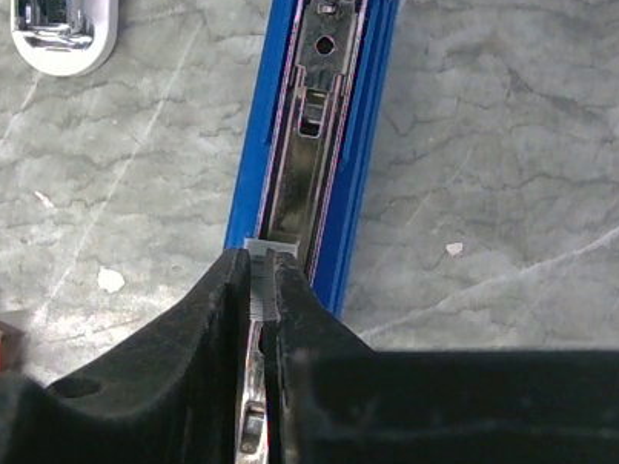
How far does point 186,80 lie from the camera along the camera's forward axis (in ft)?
0.589

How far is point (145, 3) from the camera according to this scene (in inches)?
6.92

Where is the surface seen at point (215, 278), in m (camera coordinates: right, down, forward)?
(-0.018, 0.009, 0.127)

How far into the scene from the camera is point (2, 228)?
0.191 meters

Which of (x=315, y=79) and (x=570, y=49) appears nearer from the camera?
(x=315, y=79)

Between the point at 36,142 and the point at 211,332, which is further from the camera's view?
the point at 36,142

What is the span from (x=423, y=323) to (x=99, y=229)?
0.314 feet

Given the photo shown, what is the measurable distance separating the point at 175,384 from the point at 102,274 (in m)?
0.125

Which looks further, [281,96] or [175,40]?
[175,40]

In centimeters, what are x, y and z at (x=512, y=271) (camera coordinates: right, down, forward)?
(5.5, 1.0, 18.6)

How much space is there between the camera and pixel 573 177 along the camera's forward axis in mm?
180

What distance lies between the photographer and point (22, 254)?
0.192 metres

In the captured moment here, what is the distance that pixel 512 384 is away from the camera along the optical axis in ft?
0.115

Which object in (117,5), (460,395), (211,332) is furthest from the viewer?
(117,5)

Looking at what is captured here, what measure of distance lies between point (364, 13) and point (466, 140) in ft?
0.165

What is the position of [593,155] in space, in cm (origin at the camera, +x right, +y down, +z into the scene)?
(7.5, -2.0, 17.9)

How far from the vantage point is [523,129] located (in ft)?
0.585

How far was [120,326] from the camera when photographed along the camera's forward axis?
0.195 m

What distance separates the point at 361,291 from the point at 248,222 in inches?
1.69

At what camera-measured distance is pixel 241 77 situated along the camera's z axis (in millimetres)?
179

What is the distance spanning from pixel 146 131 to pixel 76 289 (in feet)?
0.169

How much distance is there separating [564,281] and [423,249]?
3.9 cm

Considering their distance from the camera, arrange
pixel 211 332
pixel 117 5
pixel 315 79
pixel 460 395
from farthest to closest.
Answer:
pixel 117 5 → pixel 315 79 → pixel 211 332 → pixel 460 395
